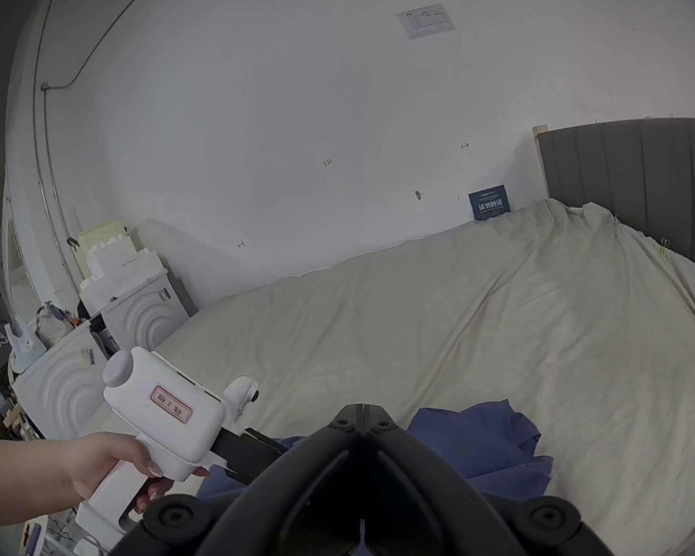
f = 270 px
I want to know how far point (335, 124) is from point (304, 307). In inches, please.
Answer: 32.5 inches
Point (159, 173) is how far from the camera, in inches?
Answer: 54.2 inches
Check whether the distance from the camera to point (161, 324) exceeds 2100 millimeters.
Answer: no
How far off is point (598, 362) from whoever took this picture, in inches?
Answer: 9.7 inches
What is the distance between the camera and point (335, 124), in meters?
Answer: 1.096 meters
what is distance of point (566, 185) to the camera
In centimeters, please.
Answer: 71.6 centimeters
